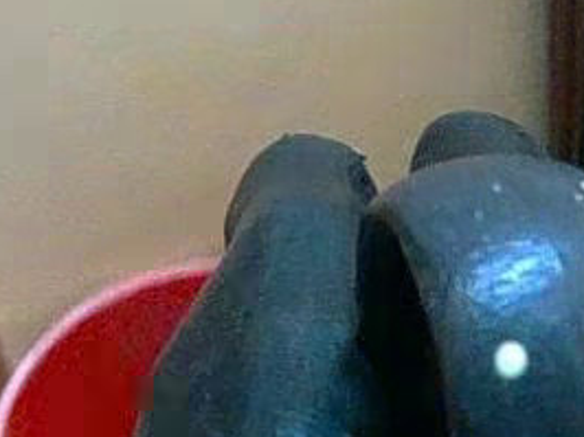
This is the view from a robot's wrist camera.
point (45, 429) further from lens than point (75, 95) Yes.
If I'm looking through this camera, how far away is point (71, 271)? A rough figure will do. 657 mm.
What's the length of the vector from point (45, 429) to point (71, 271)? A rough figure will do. 116 mm.
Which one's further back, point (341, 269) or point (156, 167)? Point (156, 167).
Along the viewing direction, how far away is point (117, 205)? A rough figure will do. 625 mm.
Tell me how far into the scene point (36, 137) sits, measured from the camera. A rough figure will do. 560 mm.
